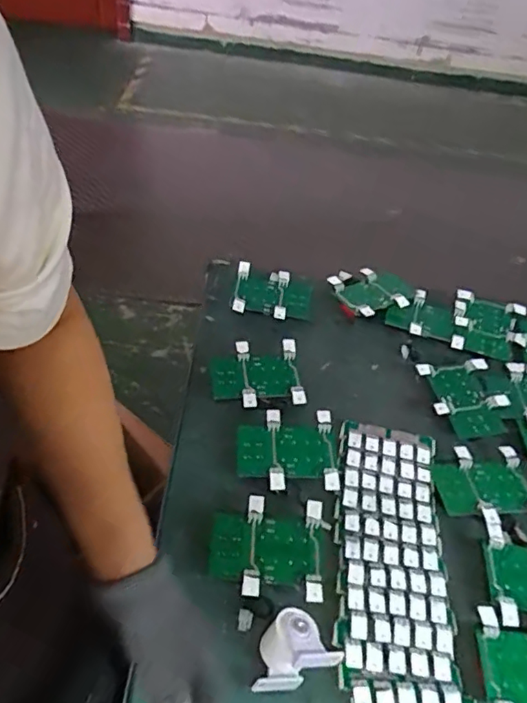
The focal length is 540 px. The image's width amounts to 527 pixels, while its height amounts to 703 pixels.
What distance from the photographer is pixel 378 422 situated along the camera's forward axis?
2.406ft

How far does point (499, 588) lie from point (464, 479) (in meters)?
0.134

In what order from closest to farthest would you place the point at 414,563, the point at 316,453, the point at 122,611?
1. the point at 122,611
2. the point at 414,563
3. the point at 316,453

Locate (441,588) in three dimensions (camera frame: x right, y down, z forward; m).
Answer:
(0.195, 0.260, 0.583)

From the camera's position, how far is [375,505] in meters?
0.643

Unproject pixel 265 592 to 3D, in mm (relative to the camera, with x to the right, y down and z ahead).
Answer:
(3, 257, 565)

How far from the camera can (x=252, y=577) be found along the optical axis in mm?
549

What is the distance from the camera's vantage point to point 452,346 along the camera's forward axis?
0.832 meters

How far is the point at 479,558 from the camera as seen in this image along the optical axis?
629 mm

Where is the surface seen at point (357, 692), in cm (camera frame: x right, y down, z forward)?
(9.0, 32.6, 50.4)

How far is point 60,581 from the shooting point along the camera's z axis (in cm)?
56.3

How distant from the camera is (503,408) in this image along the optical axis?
2.479ft

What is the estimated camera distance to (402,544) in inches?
24.08

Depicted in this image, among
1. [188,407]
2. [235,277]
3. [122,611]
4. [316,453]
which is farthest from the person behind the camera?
[235,277]

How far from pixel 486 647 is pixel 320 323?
1.629ft

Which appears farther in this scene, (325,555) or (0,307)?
(325,555)

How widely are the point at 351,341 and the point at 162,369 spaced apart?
0.974m

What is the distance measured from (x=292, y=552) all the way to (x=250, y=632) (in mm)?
92

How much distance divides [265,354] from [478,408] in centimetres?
30.6

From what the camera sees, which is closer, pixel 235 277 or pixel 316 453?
pixel 316 453

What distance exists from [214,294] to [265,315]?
0.384 ft

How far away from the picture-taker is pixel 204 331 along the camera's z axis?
83.5cm
